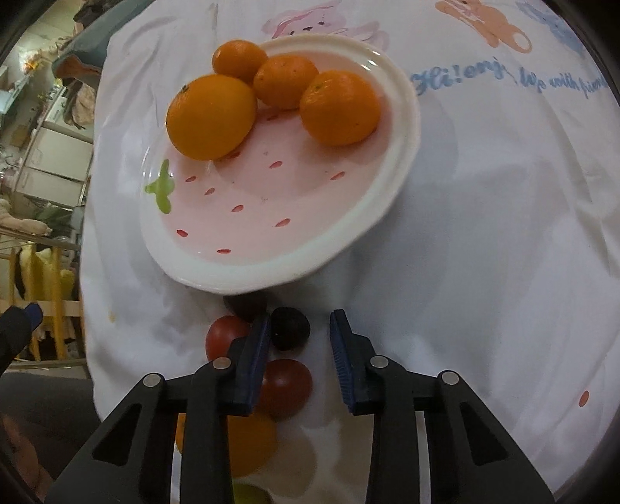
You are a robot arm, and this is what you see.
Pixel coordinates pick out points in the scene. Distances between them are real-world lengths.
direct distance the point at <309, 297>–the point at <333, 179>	6.4 centimeters.
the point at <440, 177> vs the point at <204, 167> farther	The point at <204, 167>.
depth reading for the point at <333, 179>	12.5 centimeters.
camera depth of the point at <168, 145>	16.1 centimeters.
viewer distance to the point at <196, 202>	15.6 centimeters.
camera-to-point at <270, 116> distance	14.8 centimeters.
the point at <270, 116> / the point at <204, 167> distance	6.2 centimeters.
